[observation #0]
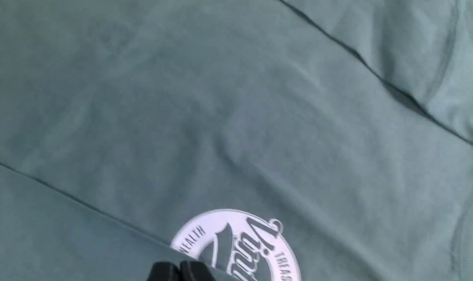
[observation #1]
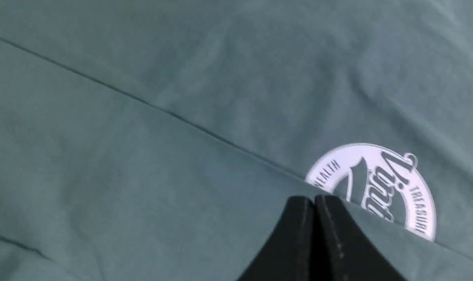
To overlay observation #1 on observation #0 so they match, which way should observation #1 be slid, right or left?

left

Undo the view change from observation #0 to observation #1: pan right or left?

right

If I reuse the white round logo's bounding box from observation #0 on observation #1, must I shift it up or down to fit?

up

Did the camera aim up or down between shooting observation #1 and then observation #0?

up

